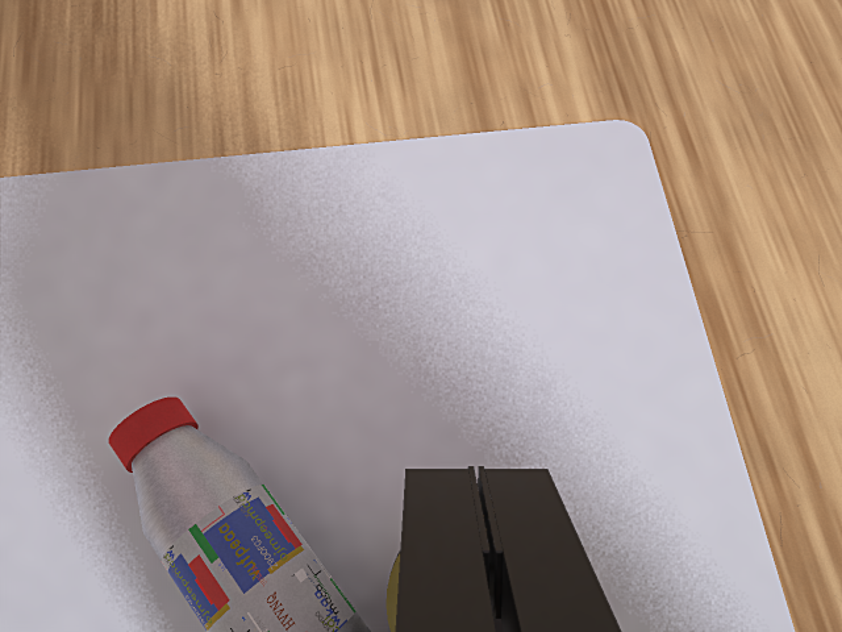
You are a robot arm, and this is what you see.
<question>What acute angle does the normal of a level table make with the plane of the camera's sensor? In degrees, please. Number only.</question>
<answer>70</answer>
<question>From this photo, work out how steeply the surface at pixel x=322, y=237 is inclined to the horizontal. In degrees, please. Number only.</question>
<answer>0</answer>
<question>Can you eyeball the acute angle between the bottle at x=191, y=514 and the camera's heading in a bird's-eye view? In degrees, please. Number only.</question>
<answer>44</answer>
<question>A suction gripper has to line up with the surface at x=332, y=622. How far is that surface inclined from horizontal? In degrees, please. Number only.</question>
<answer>46</answer>
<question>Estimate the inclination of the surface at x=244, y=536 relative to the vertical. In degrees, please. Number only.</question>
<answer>65</answer>
